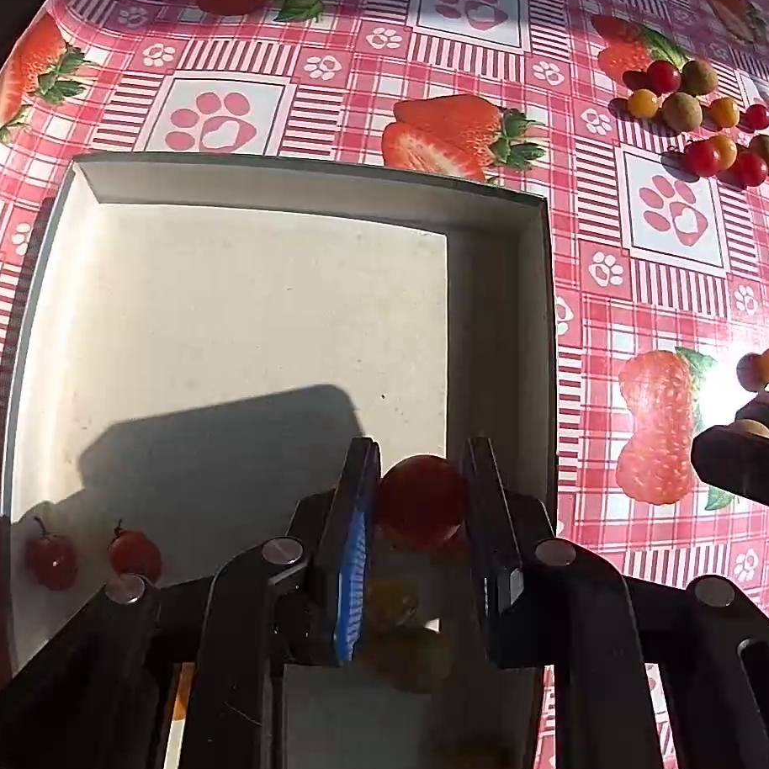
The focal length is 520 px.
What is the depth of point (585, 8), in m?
0.313
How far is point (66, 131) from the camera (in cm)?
21.7
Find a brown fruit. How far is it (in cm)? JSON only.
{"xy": [699, 76], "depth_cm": 29.0}
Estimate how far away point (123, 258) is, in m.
0.211
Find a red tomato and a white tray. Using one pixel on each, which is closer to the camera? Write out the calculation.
Red tomato: at (423, 495), depth ~ 11.4 cm
White tray: at (222, 320), depth ~ 21.2 cm
Depths: 11.4 < 21.2
Closer to the camera: red tomato
